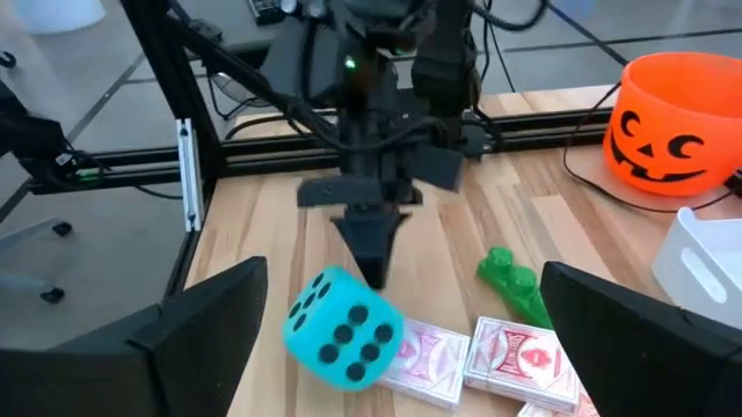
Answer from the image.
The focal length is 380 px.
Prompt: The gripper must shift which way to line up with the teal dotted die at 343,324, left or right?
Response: Left for the teal dotted die at 343,324.

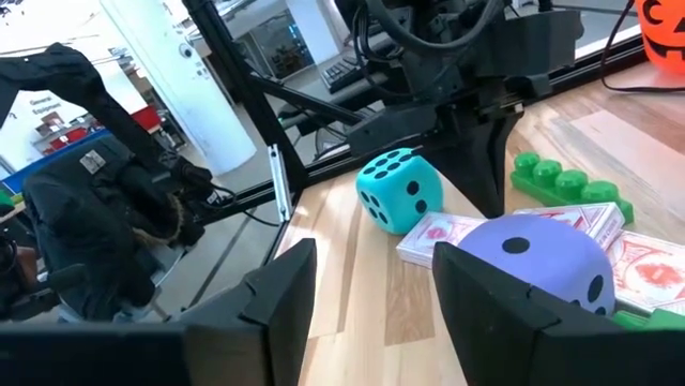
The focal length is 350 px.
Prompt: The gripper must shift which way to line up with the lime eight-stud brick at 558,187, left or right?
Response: Right for the lime eight-stud brick at 558,187.

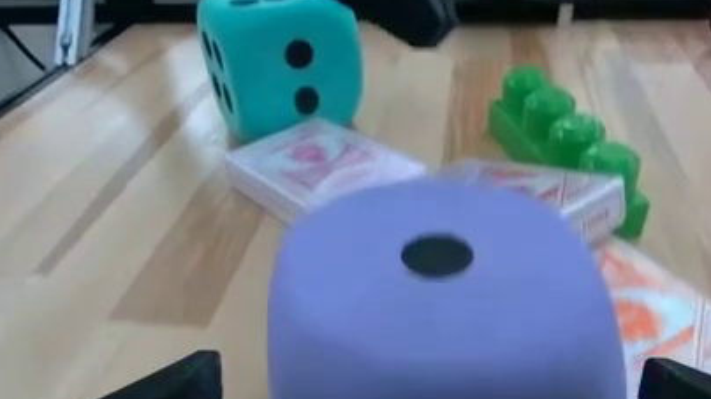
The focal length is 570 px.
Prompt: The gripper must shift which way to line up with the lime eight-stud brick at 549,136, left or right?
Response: Right for the lime eight-stud brick at 549,136.

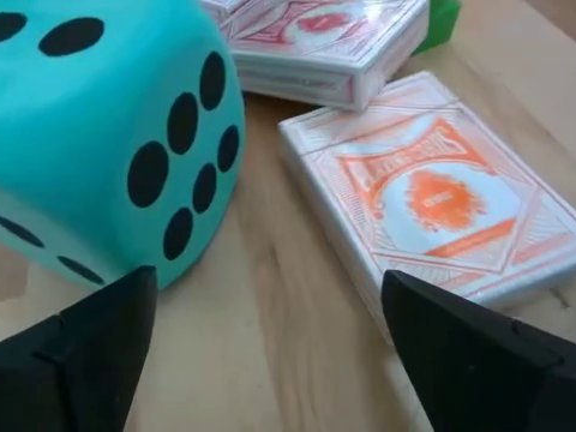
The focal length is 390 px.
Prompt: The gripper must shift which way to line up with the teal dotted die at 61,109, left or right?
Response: Left for the teal dotted die at 61,109.

